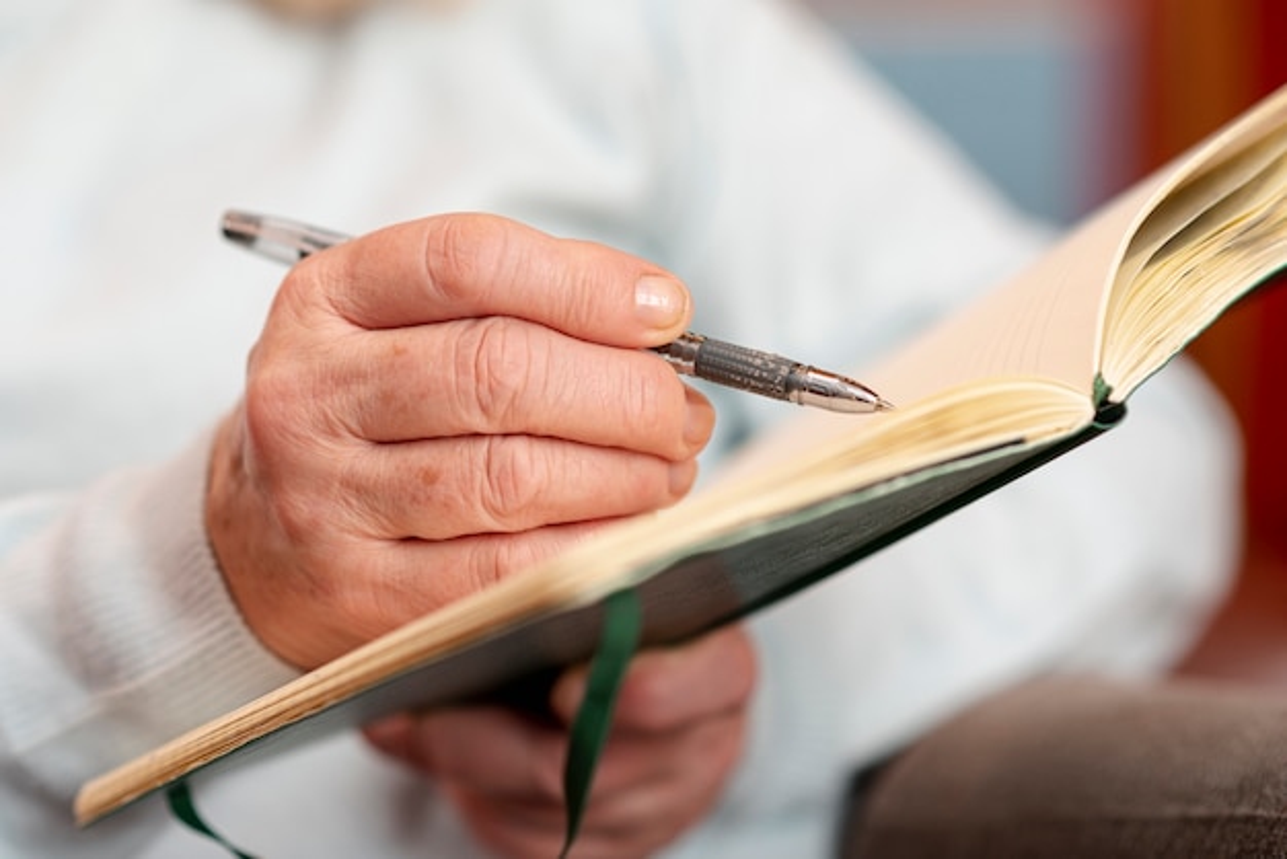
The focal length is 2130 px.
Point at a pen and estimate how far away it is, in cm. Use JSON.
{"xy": [673, 352], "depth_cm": 40.2}
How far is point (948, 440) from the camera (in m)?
0.349
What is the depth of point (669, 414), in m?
0.393
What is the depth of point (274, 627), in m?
0.431
